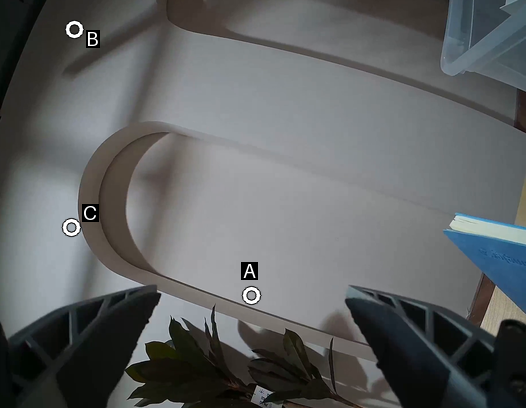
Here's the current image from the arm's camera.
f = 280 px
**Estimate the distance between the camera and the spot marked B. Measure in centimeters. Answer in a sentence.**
Seen from the camera, the spot marked B lies at a depth of 142cm.

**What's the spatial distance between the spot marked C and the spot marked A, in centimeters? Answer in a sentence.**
A string stretched from the spot marked C to the spot marked A would measure 102cm.

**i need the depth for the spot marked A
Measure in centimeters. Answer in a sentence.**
The z-distance from the camera to the spot marked A is 146cm.

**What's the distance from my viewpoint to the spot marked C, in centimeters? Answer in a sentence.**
The range from the camera to the spot marked C is 136cm.

